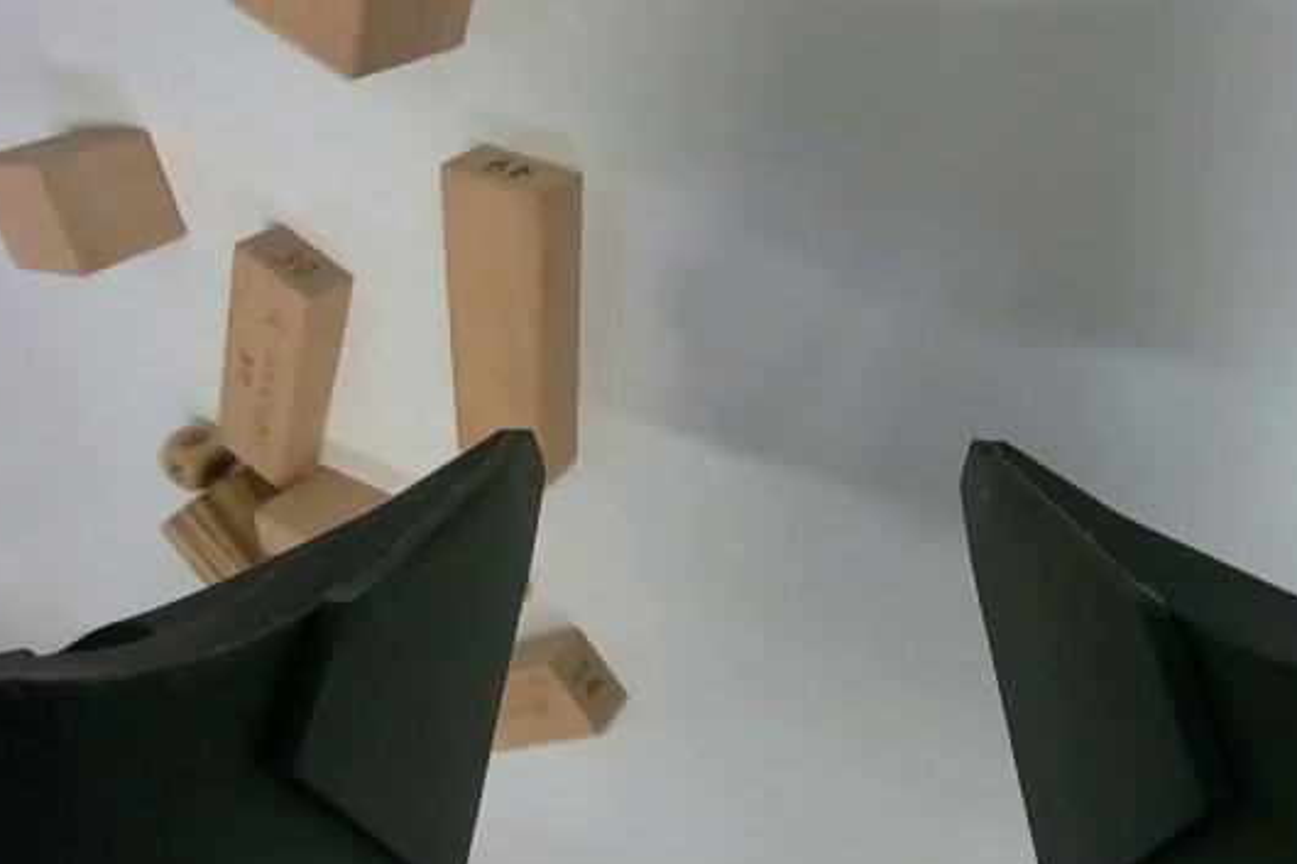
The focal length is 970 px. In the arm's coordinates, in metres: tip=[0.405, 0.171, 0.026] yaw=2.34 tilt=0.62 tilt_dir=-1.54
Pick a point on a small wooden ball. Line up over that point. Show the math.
Small wooden ball: pixel (196, 461)
Spot straight below the gripper: (846, 348)
Error right in the image ≈ -0.203 m
Error up in the image ≈ -0.080 m
Image right, in the arm's axes = (cos(yaw), sin(yaw)) = (cos(2.34), sin(2.34)) = (-0.696, 0.718)
Image up, in the arm's axes = (-sin(yaw), cos(yaw)) = (-0.718, -0.696)
Move = error right * image right + error up * image up = -0.203 * (-0.696, 0.718) + (-0.080) * (-0.718, -0.696) = (0.199, -0.090) m
Goal = tip + move = (0.405, 0.171) + (0.199, -0.090) = (0.604, 0.081) m
Distance to move = sqrt(0.199^2 + (-0.090)^2) = 0.218 m
Lined up to begin with (within 0.02 m)? 0.218 >= 0.02, so no
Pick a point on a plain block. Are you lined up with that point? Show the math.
Plain block: pixel (77, 199)
Spot straight below the gripper: (846, 348)
Error right in the image ≈ -0.197 m
Error up in the image ≈ 0.008 m
Image right, in the arm's axes = (cos(yaw), sin(yaw)) = (cos(2.34), sin(2.34)) = (-0.696, 0.718)
Image up, in the arm's axes = (-sin(yaw), cos(yaw)) = (-0.718, -0.696)
Move = error right * image right + error up * image up = -0.197 * (-0.696, 0.718) + 0.008 * (-0.718, -0.696) = (0.131, -0.147) m
Goal = tip + move = (0.405, 0.171) + (0.131, -0.147) = (0.536, 0.024) m
Distance to move = sqrt(0.131^2 + (-0.147)^2) = 0.197 m
Lined up (within 0.02 m)? 0.197 >= 0.02, so no
